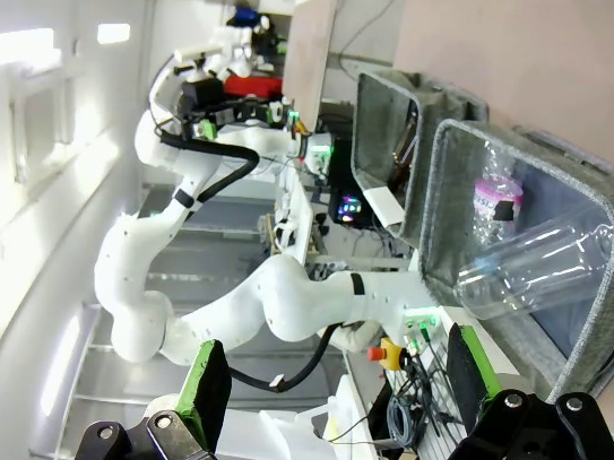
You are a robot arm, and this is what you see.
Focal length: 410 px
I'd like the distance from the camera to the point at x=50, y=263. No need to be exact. 109 in
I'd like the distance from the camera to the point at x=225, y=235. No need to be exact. 209 in
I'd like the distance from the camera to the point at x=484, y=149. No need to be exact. 18 in
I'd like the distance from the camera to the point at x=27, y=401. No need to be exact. 85 in
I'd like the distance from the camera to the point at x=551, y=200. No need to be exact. 16 in
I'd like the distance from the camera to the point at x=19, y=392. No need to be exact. 82 in
